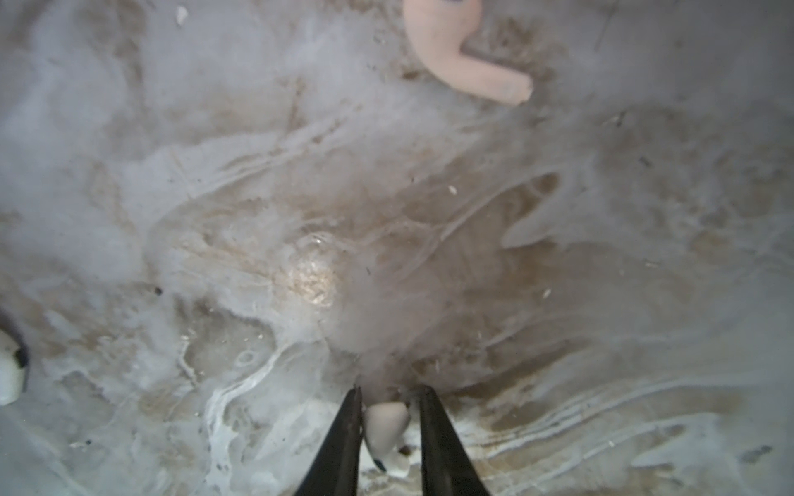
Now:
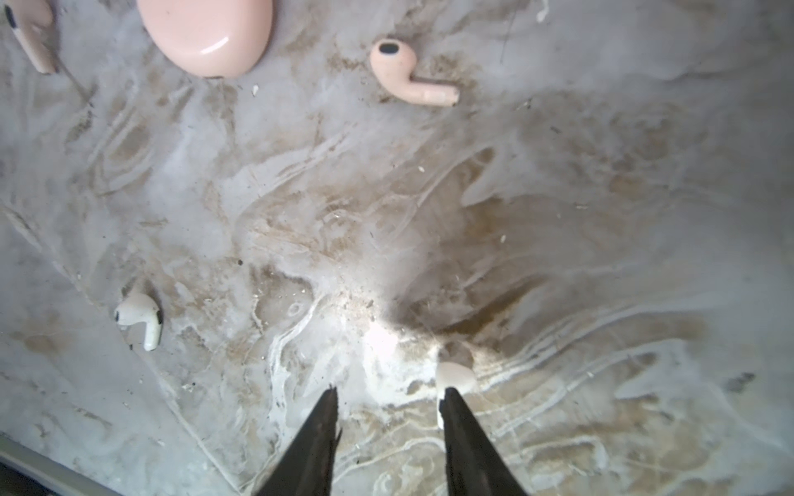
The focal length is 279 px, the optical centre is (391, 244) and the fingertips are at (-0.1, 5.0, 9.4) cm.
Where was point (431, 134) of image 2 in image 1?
[475, 141]
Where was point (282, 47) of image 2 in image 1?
out of view
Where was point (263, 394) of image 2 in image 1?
[197, 455]
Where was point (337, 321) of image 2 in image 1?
[308, 376]
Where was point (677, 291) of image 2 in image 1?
[725, 366]
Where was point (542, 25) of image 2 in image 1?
[664, 5]
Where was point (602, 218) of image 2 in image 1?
[671, 280]
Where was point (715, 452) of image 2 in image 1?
out of view
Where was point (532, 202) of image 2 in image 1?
[593, 252]
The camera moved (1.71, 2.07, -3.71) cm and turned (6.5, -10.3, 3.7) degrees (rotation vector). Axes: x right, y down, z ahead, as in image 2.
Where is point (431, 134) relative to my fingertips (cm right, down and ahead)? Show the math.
Match in image 1: (475, 141)
Lens distortion: small
With the camera's turn undone = (475, 141) rotated by (-6.5, 10.3, -3.7) degrees = (523, 163)
Disparity in x = 523 − 431 = 92 px
Pixels from centre = 523 − 391 = 132 px
Depth = (focal length × move right − pixels from centre × move ahead) / disparity = (279 × 1.71 − 132 × (-3.71)) / 92 = (477.09 − (-489.72)) / 92 = 966.81 / 92 = 10.5 cm
Right of the camera ≈ 1.5 cm
Down from the camera ≈ -3.9 cm
Offset = (right, down, depth) − fingertips = (1.5, -3.9, 10.5) − (-0.1, 5.0, 9.4) = (1.6, -8.9, 1.1) cm
Would closing now pinch that exact spot? no
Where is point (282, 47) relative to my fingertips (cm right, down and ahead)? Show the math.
Match in image 1: out of view, so can't triangulate
Depth ≈ 11.0 cm
Right of the camera ≈ -4.3 cm
Down from the camera ≈ -7.3 cm
Offset = (right, down, depth) − fingertips = (-4.3, -7.3, 11.0) − (-0.1, 5.0, 9.4) = (-4.2, -12.3, 1.6) cm
Would closing now pinch that exact spot? no
